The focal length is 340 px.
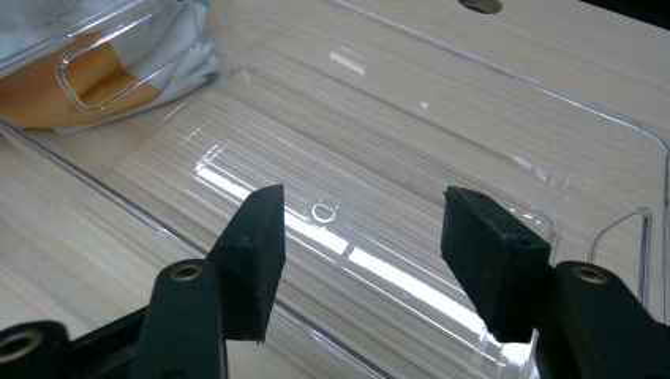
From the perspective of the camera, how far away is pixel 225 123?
0.778 feet

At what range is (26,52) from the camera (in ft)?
0.528

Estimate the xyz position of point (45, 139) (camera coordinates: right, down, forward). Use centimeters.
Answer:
(-18.4, -3.1, 21.7)

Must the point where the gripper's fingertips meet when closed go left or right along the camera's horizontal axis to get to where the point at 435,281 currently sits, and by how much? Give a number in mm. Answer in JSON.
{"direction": "right", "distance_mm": 46}

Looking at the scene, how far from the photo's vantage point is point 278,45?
0.292 m

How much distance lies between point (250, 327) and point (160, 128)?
197 mm

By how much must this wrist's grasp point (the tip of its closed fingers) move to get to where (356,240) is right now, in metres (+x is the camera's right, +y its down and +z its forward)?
(0.004, 0.023, 0.084)

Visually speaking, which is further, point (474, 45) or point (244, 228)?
point (474, 45)

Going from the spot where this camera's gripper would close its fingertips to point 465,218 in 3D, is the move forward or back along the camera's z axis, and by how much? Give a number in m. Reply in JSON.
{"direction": "back", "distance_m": 0.023}

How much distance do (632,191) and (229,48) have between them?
0.320 m

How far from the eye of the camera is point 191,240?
18.8 centimetres

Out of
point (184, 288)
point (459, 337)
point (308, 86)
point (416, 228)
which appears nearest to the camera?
point (184, 288)

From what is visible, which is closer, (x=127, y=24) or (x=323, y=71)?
(x=127, y=24)

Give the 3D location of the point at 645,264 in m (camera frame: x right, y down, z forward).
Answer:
(0.186, 0.045, 0.204)

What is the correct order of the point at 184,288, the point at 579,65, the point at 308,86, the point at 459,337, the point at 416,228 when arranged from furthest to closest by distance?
1. the point at 579,65
2. the point at 308,86
3. the point at 416,228
4. the point at 459,337
5. the point at 184,288

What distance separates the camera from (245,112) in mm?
245

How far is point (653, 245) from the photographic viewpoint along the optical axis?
0.213 metres

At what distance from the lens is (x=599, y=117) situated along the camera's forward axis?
27.7 cm

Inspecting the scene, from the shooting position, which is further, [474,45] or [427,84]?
[474,45]

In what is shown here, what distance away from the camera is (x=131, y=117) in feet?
0.763

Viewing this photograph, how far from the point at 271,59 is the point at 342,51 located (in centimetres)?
6.1

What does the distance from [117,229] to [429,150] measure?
19.8 cm

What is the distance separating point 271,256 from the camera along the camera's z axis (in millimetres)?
82

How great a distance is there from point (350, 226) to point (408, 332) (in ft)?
0.211

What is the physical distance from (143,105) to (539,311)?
24.9 cm

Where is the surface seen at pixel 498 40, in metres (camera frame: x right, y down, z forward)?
(0.157, -0.142, 0.326)

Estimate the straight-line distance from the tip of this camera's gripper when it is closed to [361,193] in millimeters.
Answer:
103
